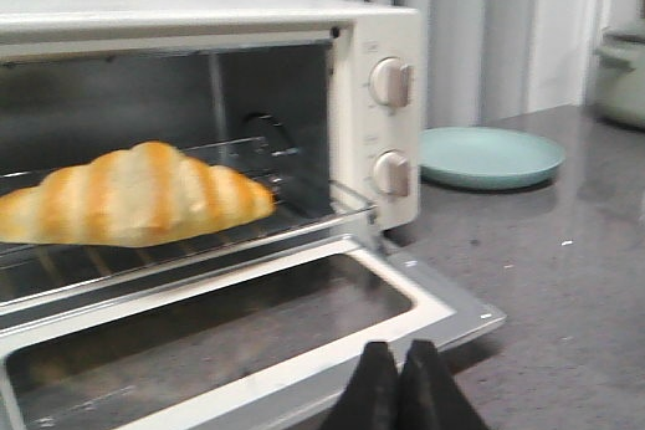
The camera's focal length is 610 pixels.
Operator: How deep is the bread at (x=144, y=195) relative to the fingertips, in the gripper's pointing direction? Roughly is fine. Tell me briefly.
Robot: Still 9 in.
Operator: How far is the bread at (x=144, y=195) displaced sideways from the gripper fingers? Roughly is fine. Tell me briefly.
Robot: Around 5 in to the left.
